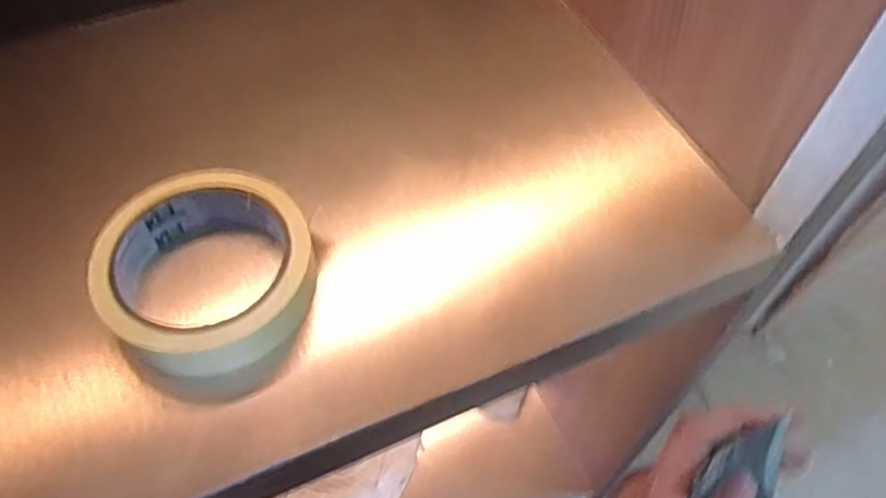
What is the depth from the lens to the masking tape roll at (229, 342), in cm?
31.6
